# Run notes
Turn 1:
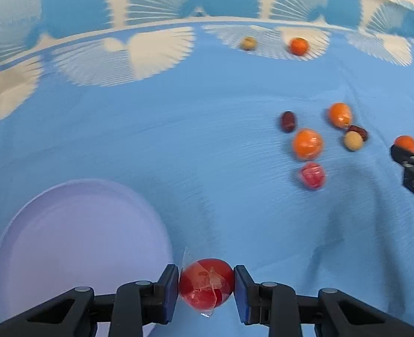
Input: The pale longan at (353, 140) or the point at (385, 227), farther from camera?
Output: the pale longan at (353, 140)
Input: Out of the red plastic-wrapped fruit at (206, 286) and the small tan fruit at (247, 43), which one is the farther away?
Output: the small tan fruit
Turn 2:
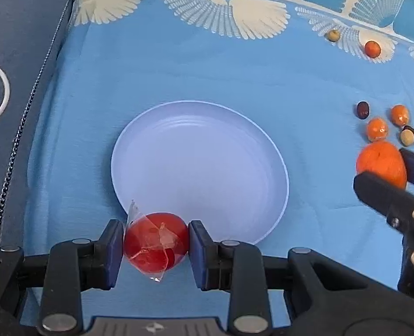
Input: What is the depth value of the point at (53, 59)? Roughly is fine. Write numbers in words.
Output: four hundred seventeen millimetres
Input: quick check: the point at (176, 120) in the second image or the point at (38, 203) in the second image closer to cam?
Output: the point at (38, 203) in the second image
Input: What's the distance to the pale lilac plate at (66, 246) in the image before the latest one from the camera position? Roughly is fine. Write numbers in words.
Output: two hundred fifty-nine millimetres
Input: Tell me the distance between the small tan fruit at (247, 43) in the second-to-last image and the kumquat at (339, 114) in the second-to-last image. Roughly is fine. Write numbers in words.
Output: two hundred twenty-one millimetres
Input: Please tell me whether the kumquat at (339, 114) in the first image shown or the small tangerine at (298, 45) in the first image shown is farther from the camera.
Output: the small tangerine
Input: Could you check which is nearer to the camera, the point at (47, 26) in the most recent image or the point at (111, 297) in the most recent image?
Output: the point at (111, 297) in the most recent image
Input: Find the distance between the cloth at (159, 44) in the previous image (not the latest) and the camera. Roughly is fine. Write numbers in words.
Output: four hundred eighty-two millimetres
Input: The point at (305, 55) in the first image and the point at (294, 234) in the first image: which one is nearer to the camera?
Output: the point at (294, 234) in the first image
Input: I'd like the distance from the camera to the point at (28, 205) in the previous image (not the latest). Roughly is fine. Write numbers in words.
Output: two hundred sixty-five millimetres
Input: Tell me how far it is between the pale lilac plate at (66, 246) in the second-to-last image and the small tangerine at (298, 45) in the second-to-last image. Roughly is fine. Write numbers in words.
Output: four hundred ninety-seven millimetres
